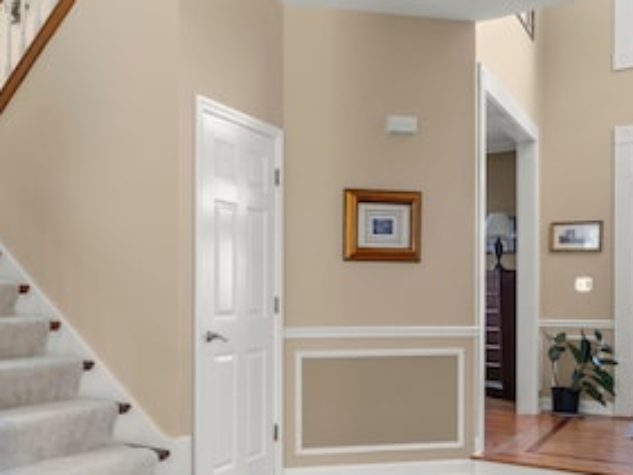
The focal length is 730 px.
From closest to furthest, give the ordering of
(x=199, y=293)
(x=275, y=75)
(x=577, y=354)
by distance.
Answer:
(x=199, y=293), (x=275, y=75), (x=577, y=354)

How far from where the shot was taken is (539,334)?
7298 mm

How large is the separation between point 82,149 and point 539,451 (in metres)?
3.59

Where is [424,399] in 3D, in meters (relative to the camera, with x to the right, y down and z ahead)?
(0.67, 1.05, 4.89)

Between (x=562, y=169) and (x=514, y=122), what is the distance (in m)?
1.12

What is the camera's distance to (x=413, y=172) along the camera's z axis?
499cm

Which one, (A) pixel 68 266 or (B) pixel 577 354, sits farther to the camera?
(B) pixel 577 354

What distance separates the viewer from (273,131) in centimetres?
443

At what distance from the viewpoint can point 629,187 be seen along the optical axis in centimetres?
721

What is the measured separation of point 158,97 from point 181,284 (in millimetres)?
919

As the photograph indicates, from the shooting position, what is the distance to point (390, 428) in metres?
4.78

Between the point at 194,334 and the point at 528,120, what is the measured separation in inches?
171

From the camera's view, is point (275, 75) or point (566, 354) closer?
point (275, 75)

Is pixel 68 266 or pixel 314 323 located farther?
pixel 314 323

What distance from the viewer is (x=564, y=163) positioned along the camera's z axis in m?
7.46

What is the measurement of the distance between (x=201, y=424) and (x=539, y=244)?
15.2ft

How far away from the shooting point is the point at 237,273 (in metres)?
4.02

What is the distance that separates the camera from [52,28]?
3.91 meters

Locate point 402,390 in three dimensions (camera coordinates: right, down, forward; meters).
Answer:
(0.52, 0.99, 4.83)

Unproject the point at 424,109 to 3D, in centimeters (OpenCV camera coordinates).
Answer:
(65, -81, 506)

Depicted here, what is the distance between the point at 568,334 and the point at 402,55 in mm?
3547

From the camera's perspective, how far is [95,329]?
3.65 metres

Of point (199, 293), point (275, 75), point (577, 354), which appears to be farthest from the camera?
point (577, 354)
